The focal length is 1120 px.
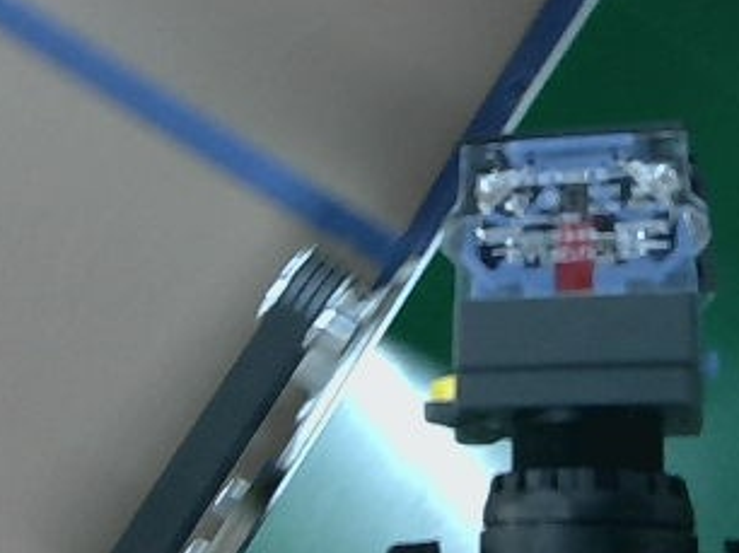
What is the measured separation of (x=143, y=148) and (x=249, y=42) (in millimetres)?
40

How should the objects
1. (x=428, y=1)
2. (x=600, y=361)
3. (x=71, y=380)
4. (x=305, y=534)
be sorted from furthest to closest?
(x=71, y=380), (x=428, y=1), (x=305, y=534), (x=600, y=361)

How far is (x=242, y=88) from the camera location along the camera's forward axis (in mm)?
299

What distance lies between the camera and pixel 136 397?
31.2 cm

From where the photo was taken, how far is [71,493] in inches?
12.48

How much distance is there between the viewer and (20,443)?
1.043ft

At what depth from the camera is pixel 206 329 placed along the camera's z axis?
30.7 cm

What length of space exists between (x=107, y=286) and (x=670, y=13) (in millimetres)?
170

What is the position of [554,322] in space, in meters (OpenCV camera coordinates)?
(0.024, 0.006, 0.145)

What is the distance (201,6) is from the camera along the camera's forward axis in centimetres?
29.9

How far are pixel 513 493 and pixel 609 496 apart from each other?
12 mm

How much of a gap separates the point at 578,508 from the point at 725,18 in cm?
11.7

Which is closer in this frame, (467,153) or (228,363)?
(467,153)

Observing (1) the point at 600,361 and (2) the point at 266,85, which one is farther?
(2) the point at 266,85

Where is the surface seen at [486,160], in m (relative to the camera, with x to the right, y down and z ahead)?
(0.016, -0.016, 0.155)

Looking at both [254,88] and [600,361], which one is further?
[254,88]

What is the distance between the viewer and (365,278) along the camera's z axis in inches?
11.79

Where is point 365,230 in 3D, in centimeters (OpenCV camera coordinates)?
(-0.1, -1.2, 29.8)

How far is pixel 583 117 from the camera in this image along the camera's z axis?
0.217 meters

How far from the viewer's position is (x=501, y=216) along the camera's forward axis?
0.497 ft

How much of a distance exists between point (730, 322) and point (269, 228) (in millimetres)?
131

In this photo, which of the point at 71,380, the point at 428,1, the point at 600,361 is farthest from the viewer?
the point at 71,380

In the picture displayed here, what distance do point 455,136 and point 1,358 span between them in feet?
0.447
